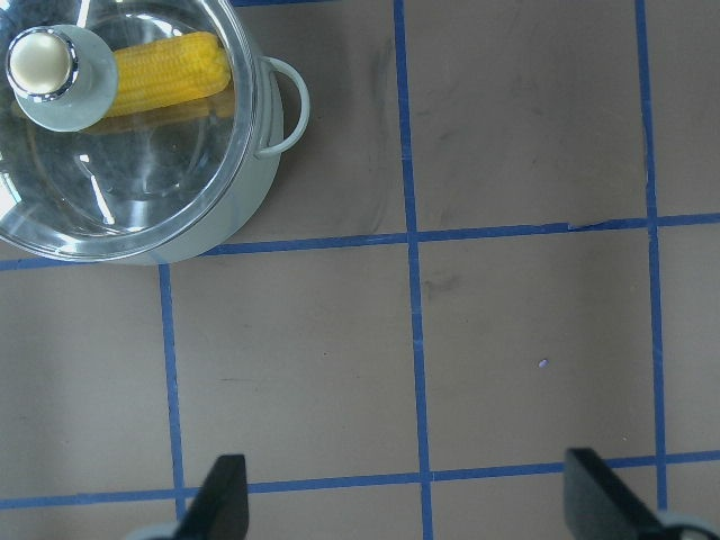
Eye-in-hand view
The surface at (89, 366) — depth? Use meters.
0.510 m
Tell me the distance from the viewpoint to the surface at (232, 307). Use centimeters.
50.9 cm
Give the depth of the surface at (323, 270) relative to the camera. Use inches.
20.0 in
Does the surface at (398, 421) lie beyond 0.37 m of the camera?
yes
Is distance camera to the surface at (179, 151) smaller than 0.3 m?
no
